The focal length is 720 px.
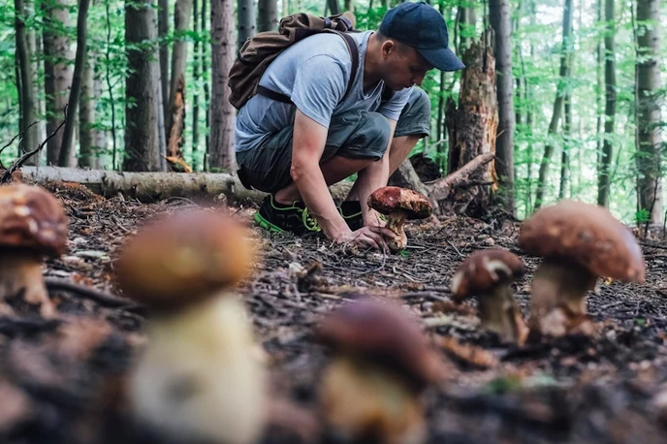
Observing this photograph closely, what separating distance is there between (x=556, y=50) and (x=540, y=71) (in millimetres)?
666

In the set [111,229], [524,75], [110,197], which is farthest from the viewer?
[524,75]

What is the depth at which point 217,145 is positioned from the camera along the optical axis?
38.7 feet

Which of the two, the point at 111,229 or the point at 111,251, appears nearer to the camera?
the point at 111,251

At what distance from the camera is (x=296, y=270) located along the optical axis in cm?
433

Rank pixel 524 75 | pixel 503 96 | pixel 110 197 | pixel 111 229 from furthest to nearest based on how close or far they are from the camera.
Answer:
pixel 524 75
pixel 503 96
pixel 110 197
pixel 111 229

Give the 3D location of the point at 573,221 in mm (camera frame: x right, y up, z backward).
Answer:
(921, 2, -2702)

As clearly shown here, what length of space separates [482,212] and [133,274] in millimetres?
7343

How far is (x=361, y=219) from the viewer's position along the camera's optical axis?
655cm

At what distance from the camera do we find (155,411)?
1462mm

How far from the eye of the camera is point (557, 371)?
8.28 ft

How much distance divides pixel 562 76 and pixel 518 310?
60.7 feet

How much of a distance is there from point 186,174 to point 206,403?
6.74m

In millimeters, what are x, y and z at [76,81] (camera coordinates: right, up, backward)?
(-3071, 1678, -8860)

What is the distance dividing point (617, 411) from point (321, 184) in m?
3.68

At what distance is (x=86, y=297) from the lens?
2.86 metres

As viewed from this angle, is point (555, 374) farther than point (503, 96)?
No

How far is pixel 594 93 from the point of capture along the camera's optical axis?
85.2ft

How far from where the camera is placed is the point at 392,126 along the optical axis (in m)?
6.32

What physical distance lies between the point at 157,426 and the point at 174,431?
4 cm

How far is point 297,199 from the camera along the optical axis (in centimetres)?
627

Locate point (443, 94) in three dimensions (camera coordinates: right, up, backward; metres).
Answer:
(2.15, 2.49, -13.91)

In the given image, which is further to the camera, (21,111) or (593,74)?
(593,74)
